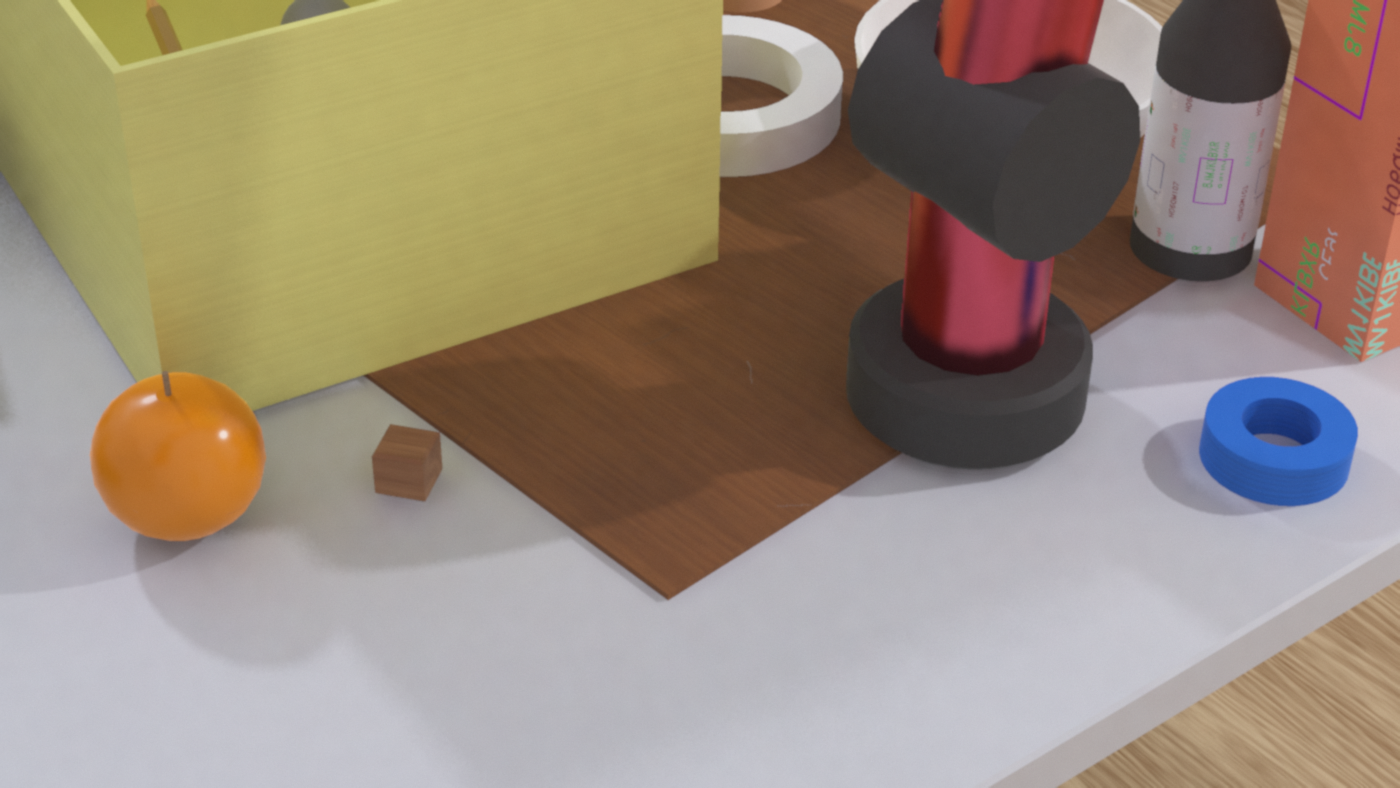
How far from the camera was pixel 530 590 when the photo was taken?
0.892 meters

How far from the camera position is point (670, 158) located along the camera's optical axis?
1.016 meters

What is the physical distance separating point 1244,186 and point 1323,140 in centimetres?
4.9

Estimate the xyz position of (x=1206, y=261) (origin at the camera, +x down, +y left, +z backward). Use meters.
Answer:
(-0.059, -0.227, -1.049)

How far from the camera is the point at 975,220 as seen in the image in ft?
2.871

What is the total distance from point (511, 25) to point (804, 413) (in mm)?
200

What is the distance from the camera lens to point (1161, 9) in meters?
2.544

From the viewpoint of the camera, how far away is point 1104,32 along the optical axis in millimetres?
1158

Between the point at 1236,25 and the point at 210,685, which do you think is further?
the point at 1236,25

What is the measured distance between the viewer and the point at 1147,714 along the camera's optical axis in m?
0.864

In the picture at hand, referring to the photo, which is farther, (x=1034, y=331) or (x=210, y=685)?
(x=1034, y=331)

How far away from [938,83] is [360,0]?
0.470m

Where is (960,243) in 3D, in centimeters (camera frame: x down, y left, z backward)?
(-5.8, -10.1, -90.4)

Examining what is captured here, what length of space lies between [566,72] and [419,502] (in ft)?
0.612

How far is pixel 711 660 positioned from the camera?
33.98 inches

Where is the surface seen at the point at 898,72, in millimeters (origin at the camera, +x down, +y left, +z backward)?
(-122, -75, -889)

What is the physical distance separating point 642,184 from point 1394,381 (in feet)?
1.096

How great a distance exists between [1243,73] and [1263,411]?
14.5 centimetres

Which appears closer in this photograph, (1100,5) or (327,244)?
(1100,5)

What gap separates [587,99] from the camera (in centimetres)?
97.5

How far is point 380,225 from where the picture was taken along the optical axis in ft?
3.133
